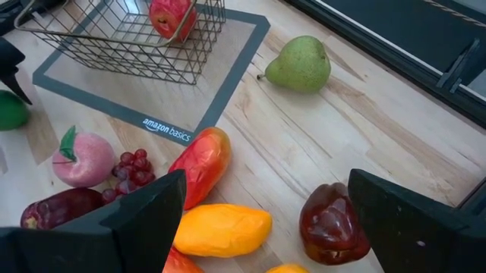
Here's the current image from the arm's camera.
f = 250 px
**distance camera the matte green pear at (298, 71)**
34.1cm

**distance camera the dark red pepper at (336, 243)**
23.5cm

**distance camera the red fruit at (175, 11)**
39.5cm

**Estimate how far the matte green pear at (298, 71) sits to the left or right of the gripper tips.**
right 6.1cm

**For alignment with the dark red pepper at (336, 243), would you move the gripper left or right?**
right

**how much do we translate the arm in the plane perpendicular to the gripper's axis to target the red fruit at (175, 11)**
left 12.5cm; up 10.7cm

**in gripper-cam coordinates, is the dark red pepper at (336, 243) an up move or a down move?**
down

